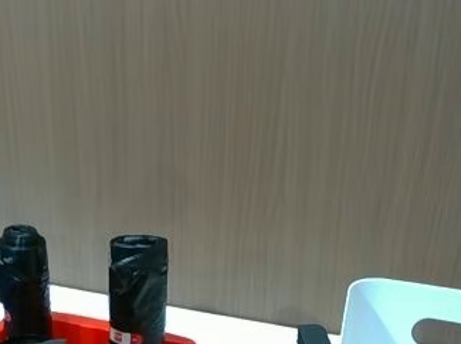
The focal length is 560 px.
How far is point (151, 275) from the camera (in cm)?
42.5
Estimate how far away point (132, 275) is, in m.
0.419
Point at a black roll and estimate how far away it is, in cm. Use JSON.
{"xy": [136, 255], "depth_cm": 42.0}
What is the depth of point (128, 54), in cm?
58.4
